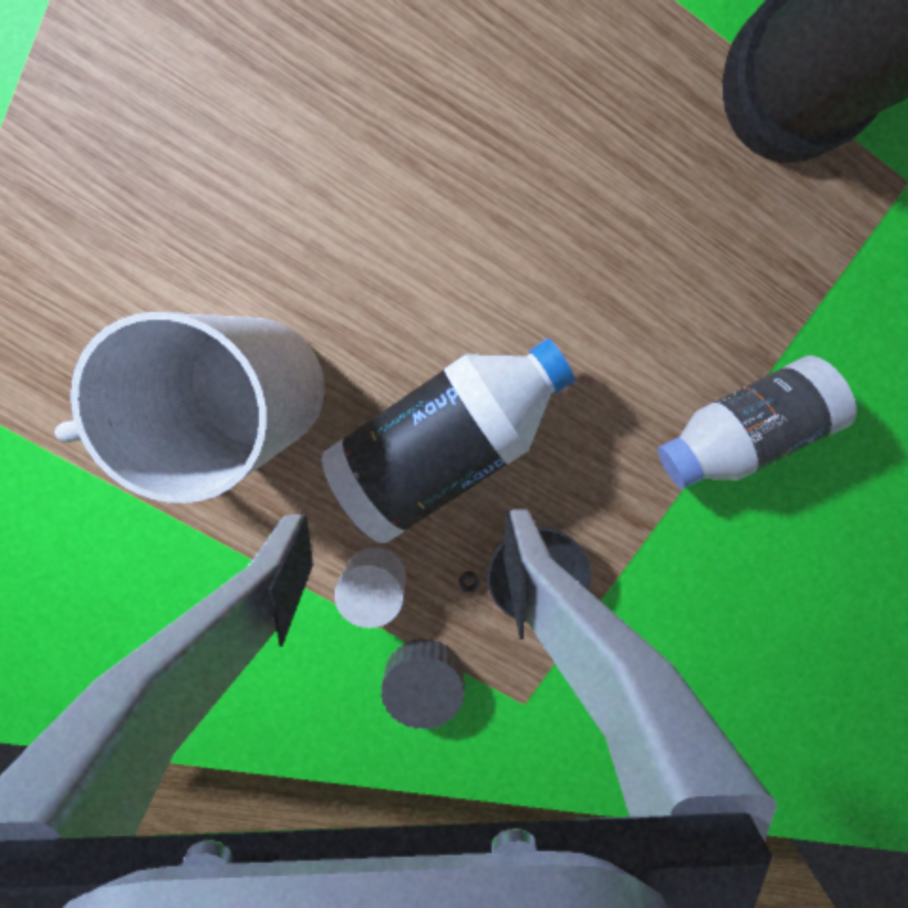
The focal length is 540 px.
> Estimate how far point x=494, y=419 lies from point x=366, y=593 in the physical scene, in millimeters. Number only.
150
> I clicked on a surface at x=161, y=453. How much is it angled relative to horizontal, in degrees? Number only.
90
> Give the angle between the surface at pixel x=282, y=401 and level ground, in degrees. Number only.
90
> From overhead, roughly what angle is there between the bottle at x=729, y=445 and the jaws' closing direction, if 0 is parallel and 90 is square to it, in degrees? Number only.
27
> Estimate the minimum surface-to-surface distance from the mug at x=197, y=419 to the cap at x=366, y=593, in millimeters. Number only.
88
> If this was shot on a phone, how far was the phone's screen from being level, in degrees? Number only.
13
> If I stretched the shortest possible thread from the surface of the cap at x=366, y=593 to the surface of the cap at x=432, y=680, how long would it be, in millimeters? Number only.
34
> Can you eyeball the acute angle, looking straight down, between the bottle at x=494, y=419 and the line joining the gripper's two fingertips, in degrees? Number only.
33
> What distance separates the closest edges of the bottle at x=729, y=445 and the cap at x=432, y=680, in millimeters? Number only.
195
